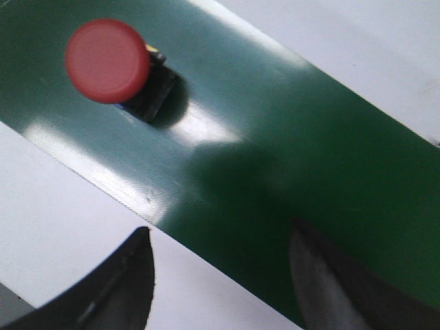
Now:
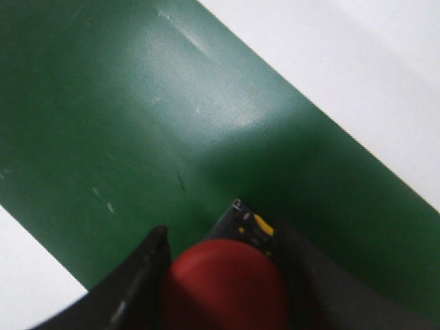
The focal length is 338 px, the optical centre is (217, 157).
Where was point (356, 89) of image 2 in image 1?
[280, 16]
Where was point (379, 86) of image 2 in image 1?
[298, 12]
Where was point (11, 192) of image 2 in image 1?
[13, 116]
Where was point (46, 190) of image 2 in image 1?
[42, 110]
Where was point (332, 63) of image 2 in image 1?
out of view
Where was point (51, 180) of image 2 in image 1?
[45, 101]
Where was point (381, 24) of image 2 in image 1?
out of view
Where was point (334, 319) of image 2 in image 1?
on the gripper
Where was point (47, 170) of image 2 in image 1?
[40, 94]
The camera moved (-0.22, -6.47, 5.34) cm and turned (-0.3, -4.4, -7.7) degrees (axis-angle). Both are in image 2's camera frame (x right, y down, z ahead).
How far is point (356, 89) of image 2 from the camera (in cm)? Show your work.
In image 1: (280, 16)
Lens distortion: small
With the camera's turn undone = (280, 16) rotated by (0.3, 4.4, 7.7) degrees = (326, 23)
Shift in y = 23 - 89 = -66 px
Pixels from centre = 23 - 157 = -134 px
Depth = (focal length * move down - pixels from centre * move ahead) / shift = (338 * (-6.47) - (-134) * 5.34) / (-66) = (-2186.86 - (-715.56)) / (-66) = -1471.3 / (-66) = 22.3 cm
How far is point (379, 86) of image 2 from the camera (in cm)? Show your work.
In image 1: (298, 12)
Lens distortion: small
With the camera's turn undone = (298, 12) rotated by (0.3, 4.4, 7.7) degrees = (346, 21)
Shift in y = 21 - 86 = -65 px
Pixels from centre = 21 - 157 = -136 px
Depth = (focal length * move down - pixels from centre * move ahead) / shift = (338 * (-6.47) - (-136) * 5.34) / (-65) = (-2186.86 - (-726.24)) / (-65) = -1460.62 / (-65) = 22.5 cm
